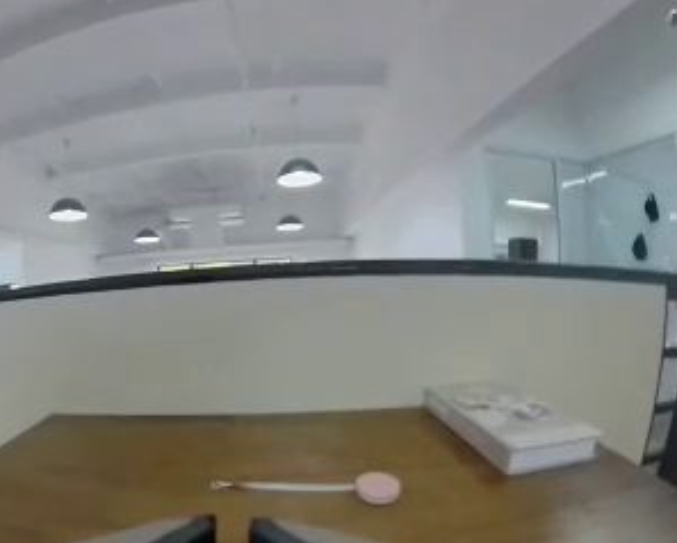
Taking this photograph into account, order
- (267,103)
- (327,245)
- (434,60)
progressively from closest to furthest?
(434,60)
(267,103)
(327,245)

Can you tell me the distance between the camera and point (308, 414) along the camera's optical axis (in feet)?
1.977

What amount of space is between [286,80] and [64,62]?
256.6 cm

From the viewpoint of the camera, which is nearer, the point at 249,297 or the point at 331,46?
the point at 249,297

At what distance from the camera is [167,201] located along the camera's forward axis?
5979 millimetres

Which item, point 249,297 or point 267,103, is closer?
point 249,297

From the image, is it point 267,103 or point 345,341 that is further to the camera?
point 267,103

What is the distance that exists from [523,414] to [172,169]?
19.623ft

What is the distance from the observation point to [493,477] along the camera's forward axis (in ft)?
1.266

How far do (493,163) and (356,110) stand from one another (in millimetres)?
2084

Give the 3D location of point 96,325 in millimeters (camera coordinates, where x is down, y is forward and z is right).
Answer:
(88, 545, -461)

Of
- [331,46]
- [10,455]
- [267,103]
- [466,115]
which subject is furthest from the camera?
[267,103]

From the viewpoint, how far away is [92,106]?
11.865 feet

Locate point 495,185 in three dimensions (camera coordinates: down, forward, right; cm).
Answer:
(-92.8, 374.0, 167.4)

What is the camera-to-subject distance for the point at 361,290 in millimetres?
645

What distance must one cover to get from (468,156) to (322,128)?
2369 mm

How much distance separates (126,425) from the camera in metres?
0.494

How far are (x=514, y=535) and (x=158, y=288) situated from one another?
2.097 feet

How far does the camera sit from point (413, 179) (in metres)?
4.545

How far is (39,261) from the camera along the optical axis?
4189mm

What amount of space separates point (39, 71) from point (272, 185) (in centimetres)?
417.6

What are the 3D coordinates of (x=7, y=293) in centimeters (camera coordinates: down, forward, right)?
(1.0, 51.5, -68.9)

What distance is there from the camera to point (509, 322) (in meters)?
0.698
